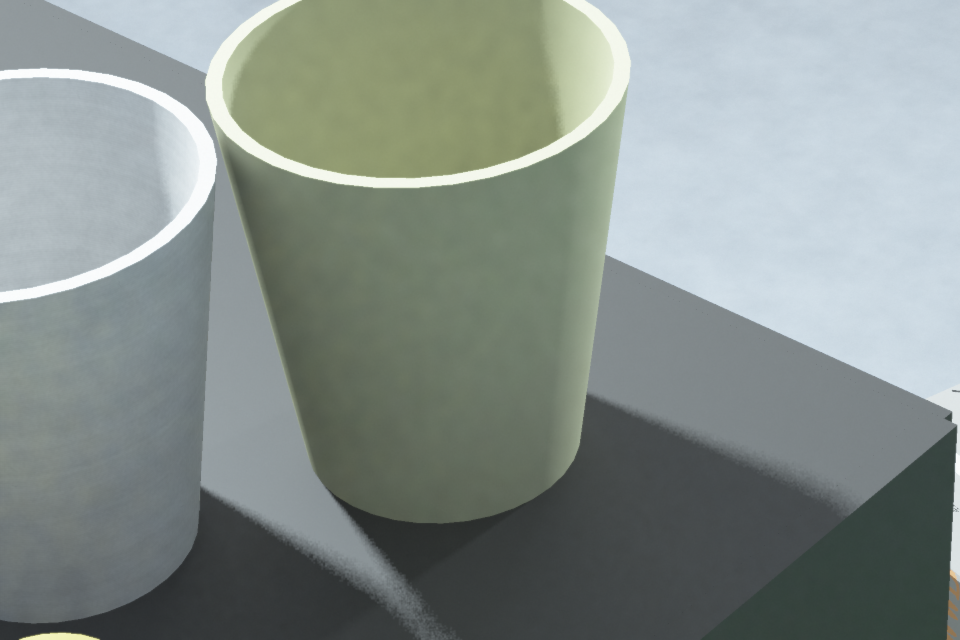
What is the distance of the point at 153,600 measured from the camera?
584 millimetres

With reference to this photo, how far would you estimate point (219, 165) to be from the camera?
706mm

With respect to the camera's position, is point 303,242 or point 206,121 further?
point 206,121

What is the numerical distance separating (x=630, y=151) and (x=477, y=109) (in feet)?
5.98

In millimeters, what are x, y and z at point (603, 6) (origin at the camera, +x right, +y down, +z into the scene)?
(104, -264, 2614)

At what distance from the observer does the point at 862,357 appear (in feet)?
7.20

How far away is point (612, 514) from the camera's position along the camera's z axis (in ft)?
1.96

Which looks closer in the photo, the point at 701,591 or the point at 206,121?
the point at 701,591

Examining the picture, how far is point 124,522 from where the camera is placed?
1.866 feet

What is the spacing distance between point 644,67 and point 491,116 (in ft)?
6.34

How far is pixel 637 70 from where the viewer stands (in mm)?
2527

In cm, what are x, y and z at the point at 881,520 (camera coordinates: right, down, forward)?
(7.8, 3.9, 60.4)

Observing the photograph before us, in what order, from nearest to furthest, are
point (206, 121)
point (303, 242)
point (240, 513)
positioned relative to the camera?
point (303, 242) < point (240, 513) < point (206, 121)

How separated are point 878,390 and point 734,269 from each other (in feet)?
5.48

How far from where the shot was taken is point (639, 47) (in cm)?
255.7

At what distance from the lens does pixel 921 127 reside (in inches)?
95.91

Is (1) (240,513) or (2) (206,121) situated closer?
(1) (240,513)

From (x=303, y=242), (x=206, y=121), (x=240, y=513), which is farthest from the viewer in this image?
(x=206, y=121)

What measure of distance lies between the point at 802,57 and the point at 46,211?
1.98 metres

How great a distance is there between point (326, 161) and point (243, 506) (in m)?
0.07

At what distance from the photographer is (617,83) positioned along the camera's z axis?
563 mm

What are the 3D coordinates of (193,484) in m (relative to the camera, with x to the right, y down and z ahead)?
(-0.054, 0.031, 0.585)
